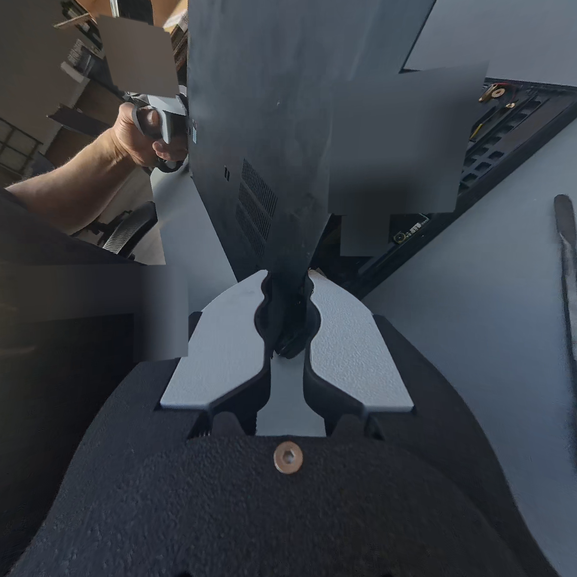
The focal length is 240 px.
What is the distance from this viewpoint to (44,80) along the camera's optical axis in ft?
12.702

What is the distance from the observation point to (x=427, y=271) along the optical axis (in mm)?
138

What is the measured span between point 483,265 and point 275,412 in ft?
0.487

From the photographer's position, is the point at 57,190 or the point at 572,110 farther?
the point at 57,190

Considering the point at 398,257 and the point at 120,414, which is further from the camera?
the point at 398,257

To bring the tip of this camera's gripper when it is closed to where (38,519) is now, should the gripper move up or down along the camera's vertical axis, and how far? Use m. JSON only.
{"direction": "down", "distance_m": 0.182}

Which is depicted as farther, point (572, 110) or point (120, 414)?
point (572, 110)

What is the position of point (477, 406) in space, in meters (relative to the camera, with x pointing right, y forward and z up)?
(0.083, 0.106, -0.052)

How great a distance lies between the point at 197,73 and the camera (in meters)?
0.229

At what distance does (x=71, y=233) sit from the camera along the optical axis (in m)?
0.405

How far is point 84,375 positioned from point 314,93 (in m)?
0.290

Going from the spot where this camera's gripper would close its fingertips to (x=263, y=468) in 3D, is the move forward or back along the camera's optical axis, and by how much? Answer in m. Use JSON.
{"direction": "back", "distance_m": 0.096}

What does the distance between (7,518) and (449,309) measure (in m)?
0.330

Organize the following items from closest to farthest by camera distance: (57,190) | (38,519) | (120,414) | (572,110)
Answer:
(120,414)
(572,110)
(38,519)
(57,190)

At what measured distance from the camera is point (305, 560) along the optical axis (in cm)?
3.8

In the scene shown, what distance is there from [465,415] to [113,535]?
0.253 feet

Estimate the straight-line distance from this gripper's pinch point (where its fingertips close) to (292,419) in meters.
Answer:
0.091

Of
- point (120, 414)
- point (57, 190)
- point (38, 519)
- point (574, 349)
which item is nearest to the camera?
point (120, 414)

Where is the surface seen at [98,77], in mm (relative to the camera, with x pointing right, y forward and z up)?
(-1795, 2282, 1990)

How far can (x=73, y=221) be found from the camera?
0.389 m

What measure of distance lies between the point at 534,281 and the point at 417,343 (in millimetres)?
57

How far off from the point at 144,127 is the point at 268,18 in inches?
12.81

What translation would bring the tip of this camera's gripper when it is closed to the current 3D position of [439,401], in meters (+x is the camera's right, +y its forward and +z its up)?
(0.041, -0.079, -0.038)

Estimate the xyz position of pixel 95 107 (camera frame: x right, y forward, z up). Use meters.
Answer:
(-3.369, 4.218, 3.149)

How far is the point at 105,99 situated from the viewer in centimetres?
421.7

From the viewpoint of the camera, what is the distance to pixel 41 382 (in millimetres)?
212

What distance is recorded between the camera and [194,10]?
21.5 cm
